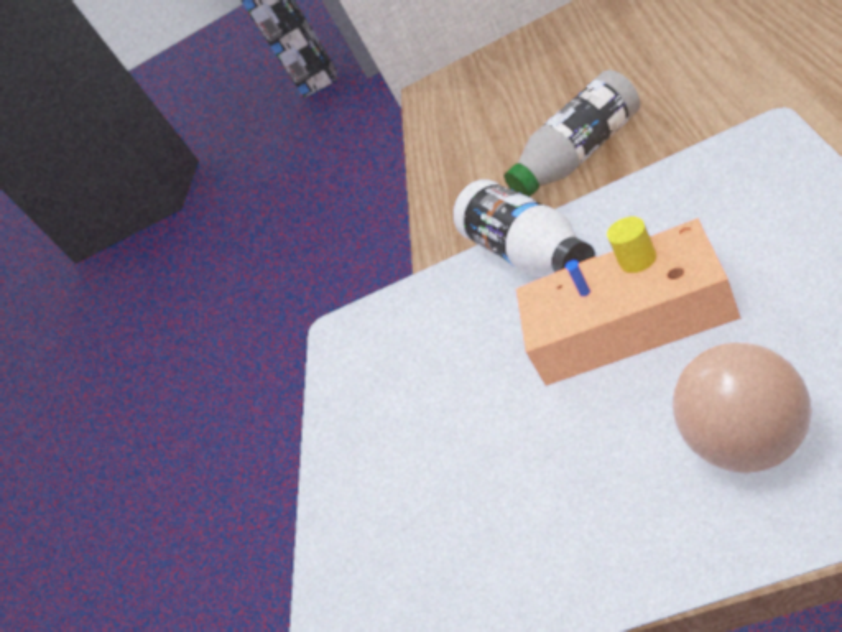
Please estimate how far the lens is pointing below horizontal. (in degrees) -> About 36 deg.
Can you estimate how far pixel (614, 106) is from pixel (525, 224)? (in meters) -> About 0.170 meters.
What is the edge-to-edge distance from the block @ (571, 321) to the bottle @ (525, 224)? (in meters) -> About 0.006 meters.
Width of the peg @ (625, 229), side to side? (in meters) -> About 0.025 meters.
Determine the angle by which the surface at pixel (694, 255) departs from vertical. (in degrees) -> About 90 deg.
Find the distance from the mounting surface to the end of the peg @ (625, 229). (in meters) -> About 0.027 meters.
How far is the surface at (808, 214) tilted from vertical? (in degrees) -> About 90 deg.
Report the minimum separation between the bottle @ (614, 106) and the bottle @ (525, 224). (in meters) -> About 0.012 meters.
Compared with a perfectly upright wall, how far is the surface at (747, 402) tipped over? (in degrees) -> About 52 deg.
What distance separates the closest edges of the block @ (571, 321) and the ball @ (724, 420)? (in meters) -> About 0.058 meters.
